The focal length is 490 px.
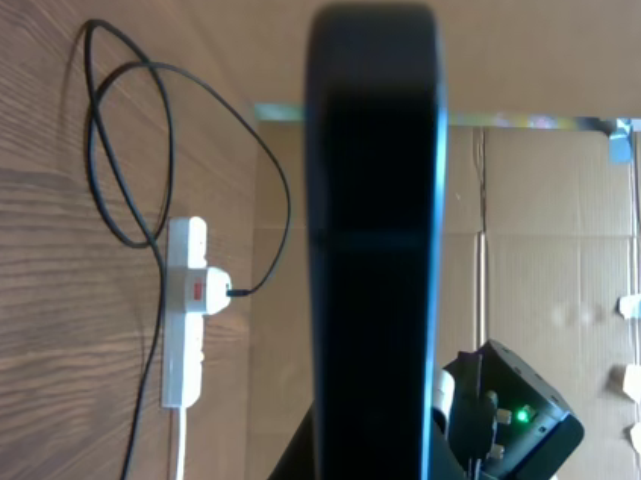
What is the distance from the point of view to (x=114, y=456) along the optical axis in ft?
1.470

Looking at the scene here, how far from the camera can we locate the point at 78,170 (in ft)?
1.272

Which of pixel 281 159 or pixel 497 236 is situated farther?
pixel 281 159

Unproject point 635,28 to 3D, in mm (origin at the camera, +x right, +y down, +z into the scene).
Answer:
(403, -273, 583)

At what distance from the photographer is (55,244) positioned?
1.189 ft

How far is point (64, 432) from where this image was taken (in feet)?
1.234

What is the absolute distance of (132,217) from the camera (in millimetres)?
474

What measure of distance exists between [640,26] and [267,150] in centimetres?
62.3

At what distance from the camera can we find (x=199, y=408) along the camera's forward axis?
668mm

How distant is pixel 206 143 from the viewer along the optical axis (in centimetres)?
67.7

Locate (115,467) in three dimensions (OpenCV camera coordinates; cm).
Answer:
(-17.6, 19.7, 44.8)

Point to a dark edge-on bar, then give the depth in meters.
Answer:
[376,221], 0.049 meters

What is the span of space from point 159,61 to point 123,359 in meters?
0.299

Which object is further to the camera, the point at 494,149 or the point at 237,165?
the point at 494,149

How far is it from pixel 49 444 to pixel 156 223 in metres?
0.232

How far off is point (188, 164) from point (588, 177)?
2.435ft

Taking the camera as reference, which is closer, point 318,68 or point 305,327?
point 318,68

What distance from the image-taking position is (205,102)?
66.8cm
